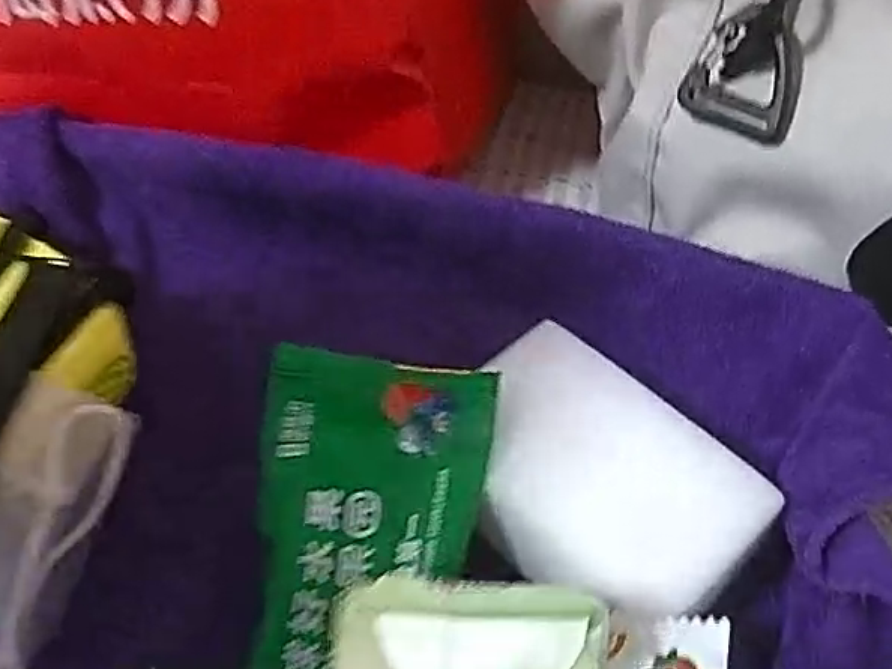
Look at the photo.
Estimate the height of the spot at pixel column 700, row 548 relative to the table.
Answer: 1.4 inches.
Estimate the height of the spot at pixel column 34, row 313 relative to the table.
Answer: 1.3 inches.
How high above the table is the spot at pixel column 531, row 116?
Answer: 0.0 inches.
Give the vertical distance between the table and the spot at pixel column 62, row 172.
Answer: 1.2 inches.
